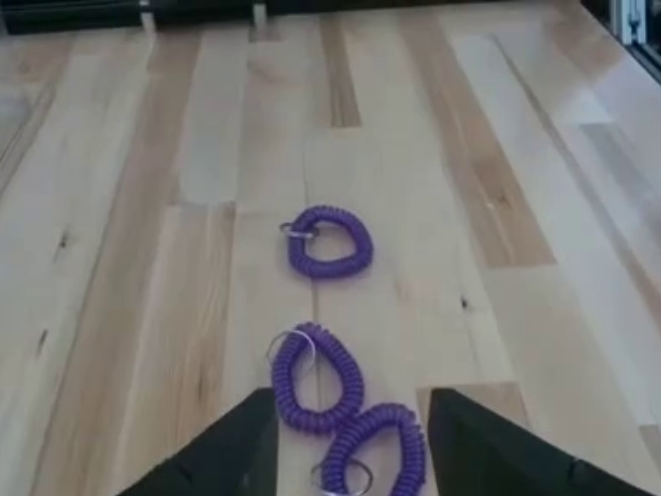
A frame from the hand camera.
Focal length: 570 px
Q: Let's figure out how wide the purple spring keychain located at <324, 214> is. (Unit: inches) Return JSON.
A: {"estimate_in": 1.8}
